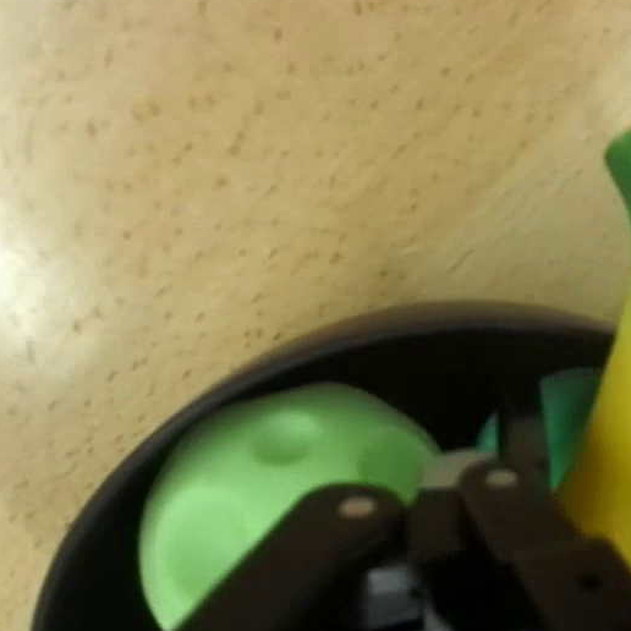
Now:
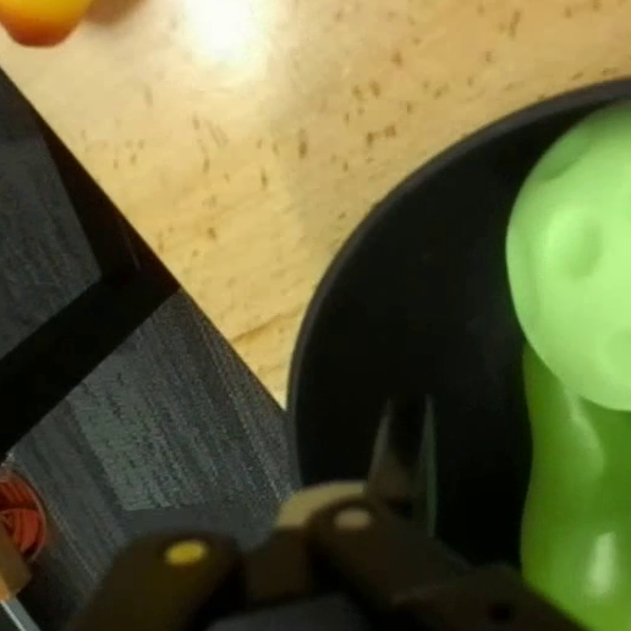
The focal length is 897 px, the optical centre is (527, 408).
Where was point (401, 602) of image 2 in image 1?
on the gripper
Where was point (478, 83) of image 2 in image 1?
[30, 411]
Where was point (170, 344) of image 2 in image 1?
out of view
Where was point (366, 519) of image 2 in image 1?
on the gripper
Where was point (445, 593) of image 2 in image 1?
on the gripper
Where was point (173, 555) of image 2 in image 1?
on the gripper
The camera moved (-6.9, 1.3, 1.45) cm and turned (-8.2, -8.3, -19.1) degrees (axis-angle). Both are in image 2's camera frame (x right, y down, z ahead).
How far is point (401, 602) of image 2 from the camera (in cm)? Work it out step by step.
Same point in image 1: it moves with the camera, so can't triangulate
Depth by eye ≈ 9.3 cm
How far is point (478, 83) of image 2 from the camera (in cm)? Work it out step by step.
Same point in image 1: (30, 411)
Lens distortion: small
Without the rotation = (30, 411) rotated by (8.2, 8.3, 19.1) degrees = (223, 152)
Disparity in x = 223 - 478 = -255 px
Pixels from centre = 223 - 527 = -304 px
Depth = (focal length × move right - pixels from centre × move ahead) / disparity = (897 × (-6.9) - (-304) × 1.45) / (-255) = (-6189.3 - (-440.8)) / (-255) = -5748.5 / (-255) = 22.5 cm
